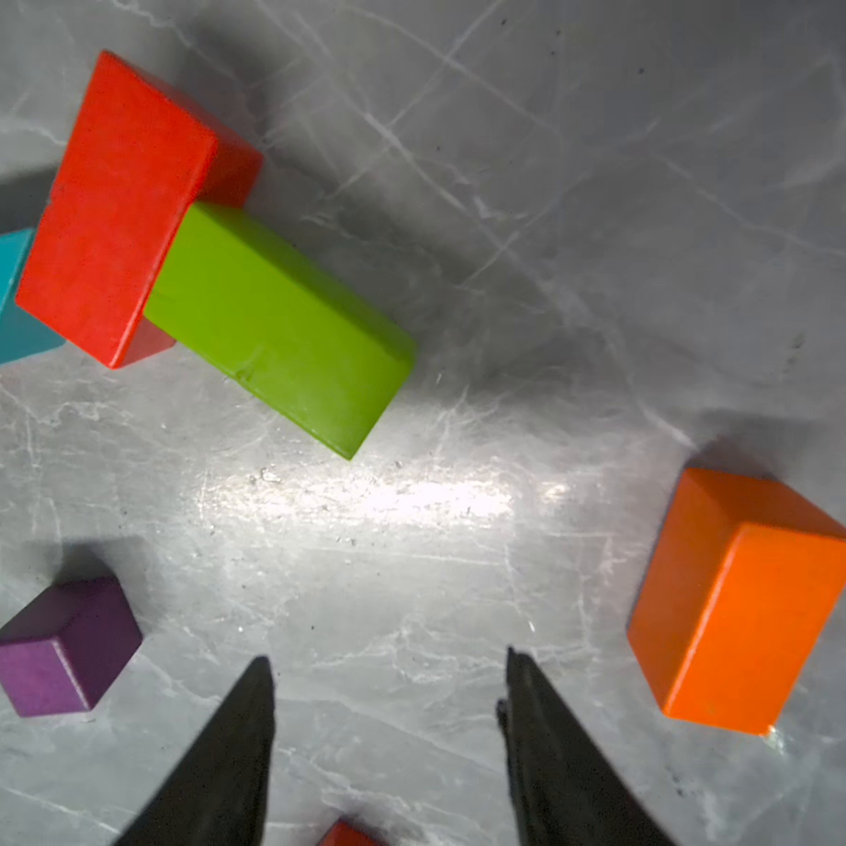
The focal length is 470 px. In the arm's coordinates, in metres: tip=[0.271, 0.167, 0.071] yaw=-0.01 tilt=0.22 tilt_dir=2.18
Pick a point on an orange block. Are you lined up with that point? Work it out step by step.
Orange block: pixel (753, 559)
Where the gripper would land: (395, 520)
Gap right in the picture: about 0.089 m
Gap up in the picture: about 0.012 m (as if seen from straight overhead; perspective puts the point's pixel below the landing spot)
Picture right, in the arm's axes = (cos(yaw), sin(yaw)) = (cos(-0.01), sin(-0.01)) = (1.000, -0.010)
Picture up, in the arm's axes = (-sin(yaw), cos(yaw)) = (0.010, 1.000)
Move = gap right * picture right + gap up * picture up = 0.089 * (1.000, -0.010) + 0.012 * (0.010, 1.000) = (0.089, 0.011) m
New position = tip + move = (0.271, 0.167) + (0.089, 0.011) = (0.360, 0.178) m
Distance to move = sqrt(0.089^2 + 0.011^2) = 0.090 m
Lined up (within 0.02 m)? 0.090 >= 0.02, so no
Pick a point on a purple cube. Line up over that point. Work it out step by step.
Purple cube: pixel (57, 653)
Where the gripper would land: (395, 520)
Gap right in the picture: about -0.107 m
Gap up in the picture: about -0.037 m
Picture right, in the arm's axes = (cos(yaw), sin(yaw)) = (cos(-0.01), sin(-0.01)) = (1.000, -0.010)
Picture up, in the arm's axes = (-sin(yaw), cos(yaw)) = (0.010, 1.000)
Move = gap right * picture right + gap up * picture up = -0.107 * (1.000, -0.010) + (-0.037) * (0.010, 1.000) = (-0.107, -0.036) m
New position = tip + move = (0.271, 0.167) + (-0.107, -0.036) = (0.164, 0.131) m
Distance to move = sqrt((-0.107)^2 + (-0.036)^2) = 0.113 m
Lined up to begin with (within 0.02 m)? 0.113 >= 0.02, so no
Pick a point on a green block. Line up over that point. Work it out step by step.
Green block: pixel (264, 315)
Where the gripper would land: (395, 520)
Gap right in the picture: about -0.031 m
Gap up in the picture: about 0.065 m
Picture right, in the arm's axes = (cos(yaw), sin(yaw)) = (cos(-0.01), sin(-0.01)) = (1.000, -0.010)
Picture up, in the arm's axes = (-sin(yaw), cos(yaw)) = (0.010, 1.000)
Move = gap right * picture right + gap up * picture up = -0.031 * (1.000, -0.010) + 0.065 * (0.010, 1.000) = (-0.030, 0.065) m
New position = tip + move = (0.271, 0.167) + (-0.030, 0.065) = (0.241, 0.232) m
Distance to move = sqrt((-0.030)^2 + 0.065^2) = 0.072 m
Lined up to begin with (within 0.02 m)? 0.072 >= 0.02, so no
